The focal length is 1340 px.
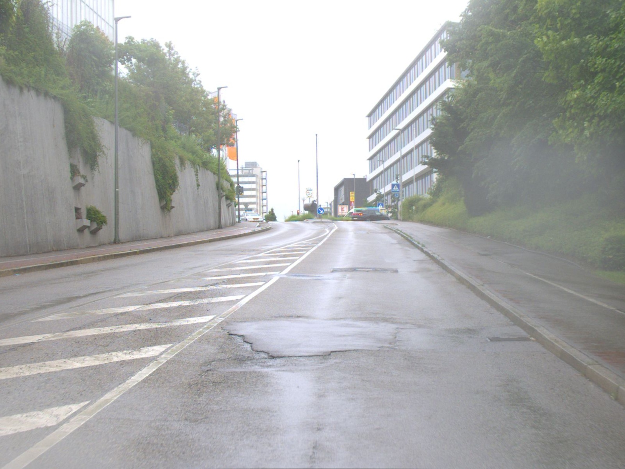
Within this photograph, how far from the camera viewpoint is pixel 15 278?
26.5 meters

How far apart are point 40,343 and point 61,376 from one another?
2645mm

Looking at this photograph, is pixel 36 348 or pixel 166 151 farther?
pixel 166 151

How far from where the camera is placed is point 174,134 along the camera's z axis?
193 feet

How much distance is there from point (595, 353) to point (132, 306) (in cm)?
827

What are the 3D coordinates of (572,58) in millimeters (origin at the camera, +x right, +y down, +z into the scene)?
(6563, -4420, 33793)

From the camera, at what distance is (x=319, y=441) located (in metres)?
8.74

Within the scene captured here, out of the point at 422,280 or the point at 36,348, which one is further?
the point at 422,280

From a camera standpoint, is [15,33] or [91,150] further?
[91,150]

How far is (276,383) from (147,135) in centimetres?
4338

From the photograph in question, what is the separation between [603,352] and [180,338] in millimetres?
4785

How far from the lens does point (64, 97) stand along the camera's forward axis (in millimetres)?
42447

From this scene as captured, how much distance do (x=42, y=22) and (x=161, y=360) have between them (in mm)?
32351

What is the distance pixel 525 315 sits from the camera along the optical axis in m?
17.7

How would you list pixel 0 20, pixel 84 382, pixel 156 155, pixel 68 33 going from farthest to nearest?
pixel 156 155
pixel 68 33
pixel 0 20
pixel 84 382

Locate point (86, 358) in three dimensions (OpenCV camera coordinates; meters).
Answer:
(-2.19, 1.19, 12.96)

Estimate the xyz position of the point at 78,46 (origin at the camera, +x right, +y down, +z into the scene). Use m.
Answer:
(-8.50, -6.78, 48.60)

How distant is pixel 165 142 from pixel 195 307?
38.5 metres

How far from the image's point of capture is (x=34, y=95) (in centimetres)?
3930

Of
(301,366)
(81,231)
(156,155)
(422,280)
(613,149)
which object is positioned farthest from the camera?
(156,155)

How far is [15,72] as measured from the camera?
124 feet

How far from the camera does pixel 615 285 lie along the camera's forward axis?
73.8 feet

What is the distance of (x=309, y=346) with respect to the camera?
570 inches
